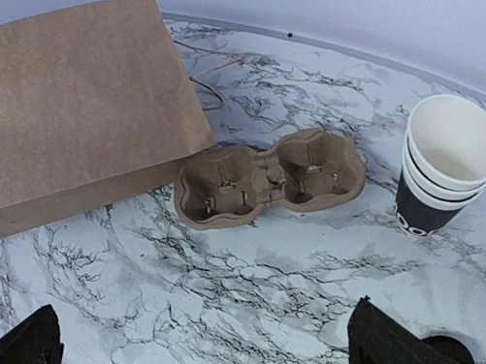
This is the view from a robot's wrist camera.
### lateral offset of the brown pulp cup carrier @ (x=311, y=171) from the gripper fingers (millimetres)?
right by 134 mm

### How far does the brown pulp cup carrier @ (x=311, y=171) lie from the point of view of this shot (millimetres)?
about 391 mm

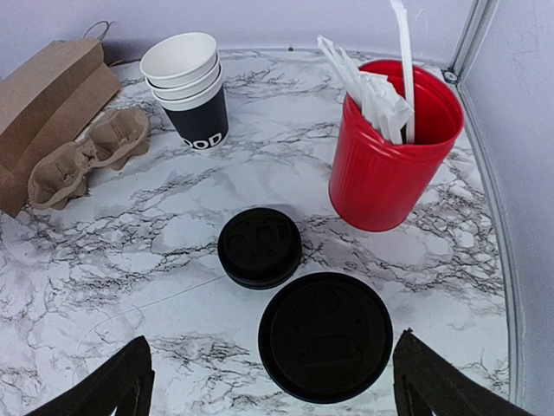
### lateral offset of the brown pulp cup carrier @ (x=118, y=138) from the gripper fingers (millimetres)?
left by 233 mm

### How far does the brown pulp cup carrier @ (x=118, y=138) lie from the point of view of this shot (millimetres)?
about 413 mm

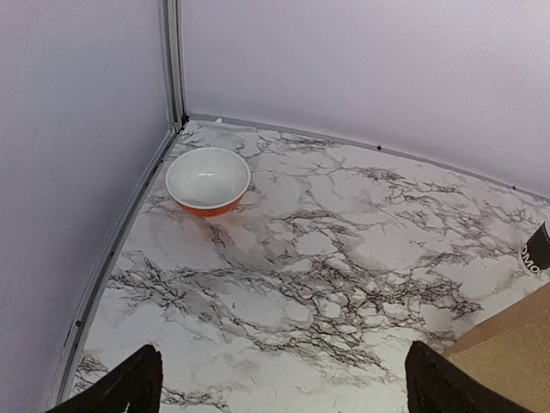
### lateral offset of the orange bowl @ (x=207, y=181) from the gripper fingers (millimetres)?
left by 111 mm

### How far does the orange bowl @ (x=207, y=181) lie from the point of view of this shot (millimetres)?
about 423 mm

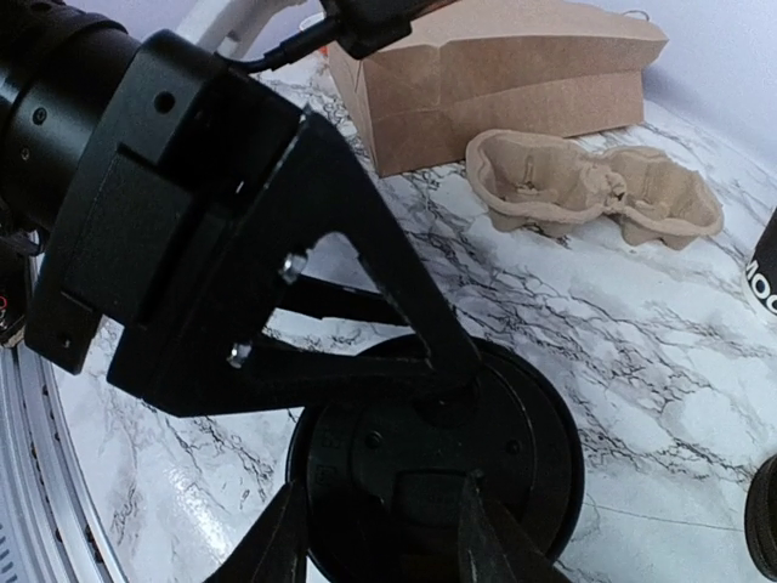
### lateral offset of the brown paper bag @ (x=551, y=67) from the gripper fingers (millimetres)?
right by 156 mm

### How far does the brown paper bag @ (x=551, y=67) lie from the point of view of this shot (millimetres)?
about 319 mm

